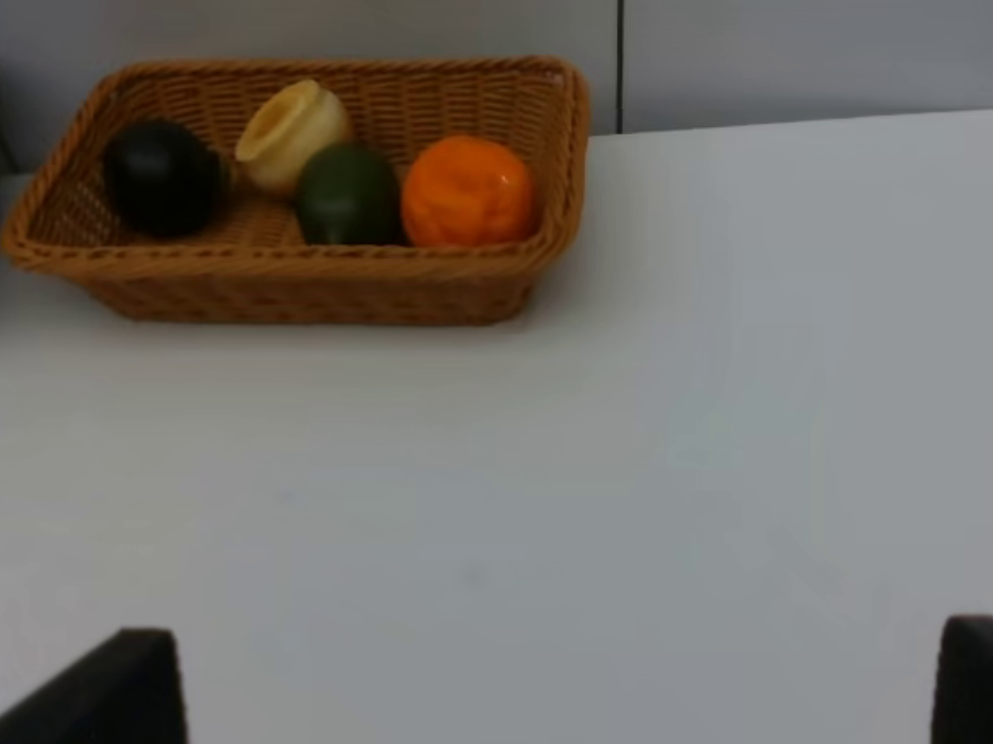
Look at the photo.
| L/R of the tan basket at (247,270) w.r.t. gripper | left |
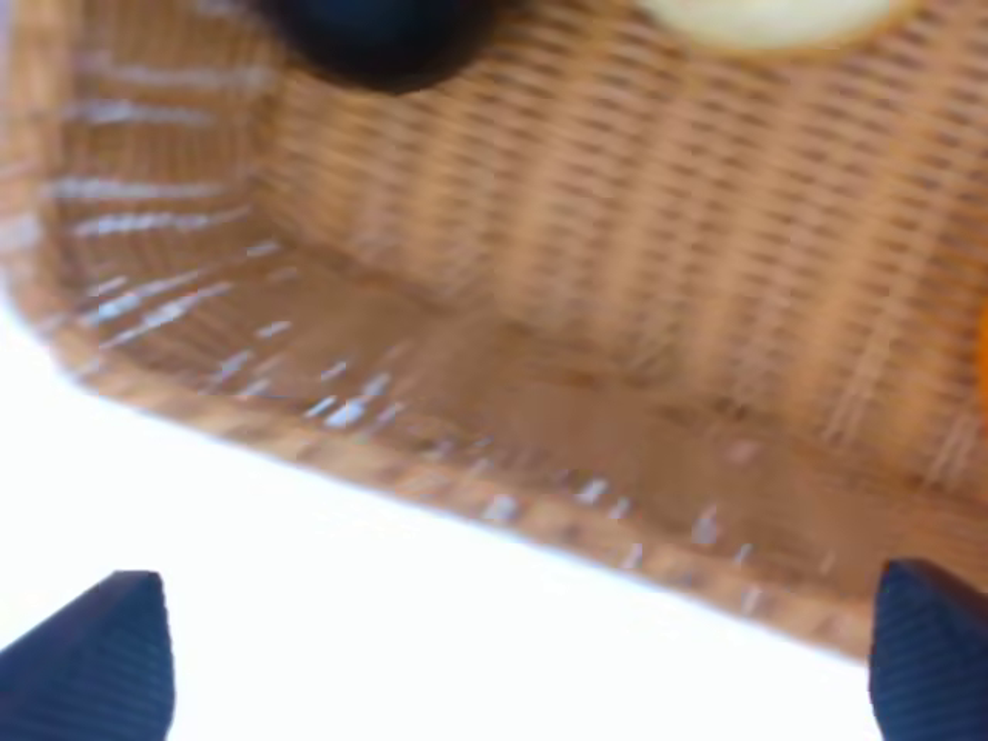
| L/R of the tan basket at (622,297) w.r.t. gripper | right |
